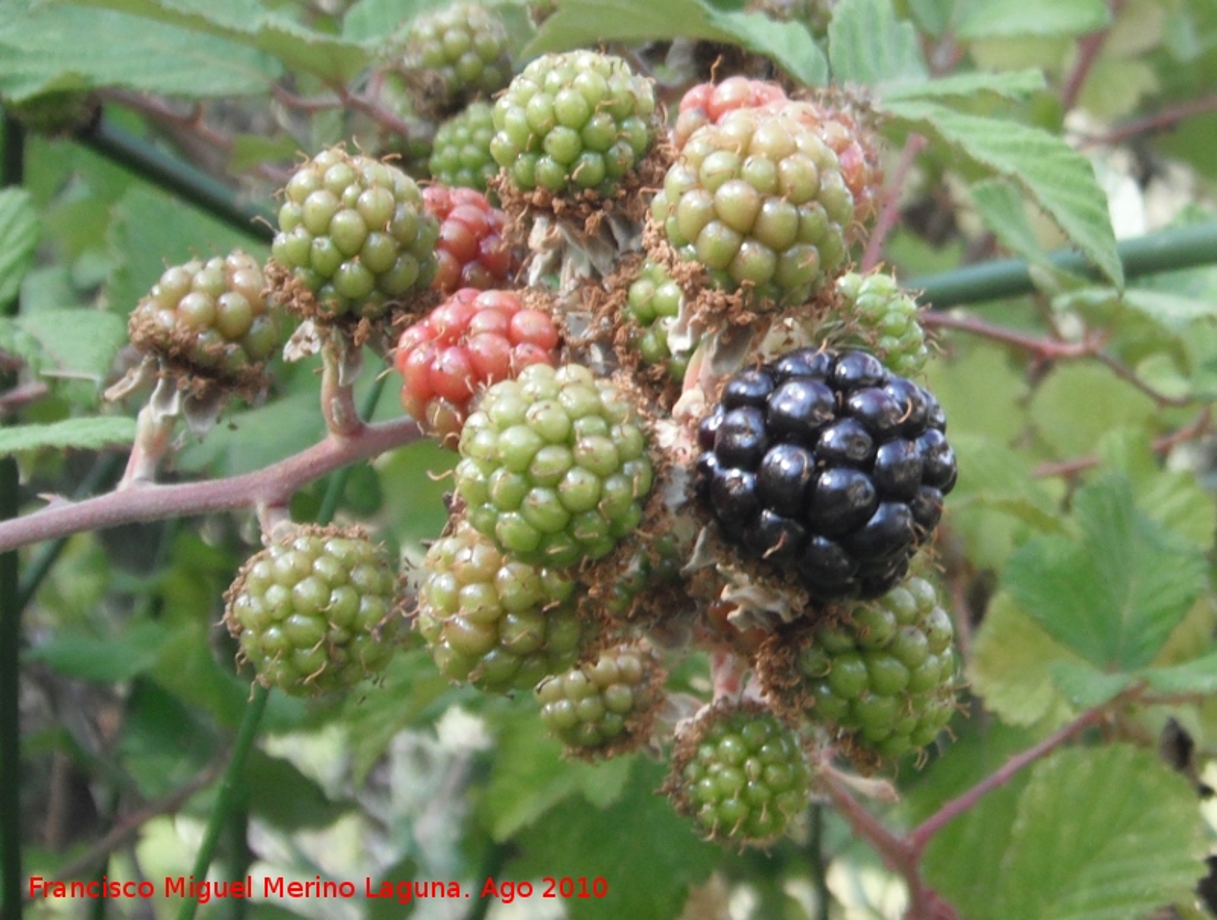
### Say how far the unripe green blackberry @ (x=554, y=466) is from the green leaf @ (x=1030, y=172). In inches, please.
That's roughly 1.9 inches.

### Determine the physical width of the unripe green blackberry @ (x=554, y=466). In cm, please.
Approximately 1.3 centimeters.

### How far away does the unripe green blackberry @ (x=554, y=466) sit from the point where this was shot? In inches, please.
Roughly 4.3 inches from the viewpoint.

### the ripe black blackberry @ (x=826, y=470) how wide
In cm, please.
Somewhere near 1.6 centimeters.

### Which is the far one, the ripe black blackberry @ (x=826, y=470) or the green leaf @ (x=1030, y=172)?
The green leaf lies farther out.

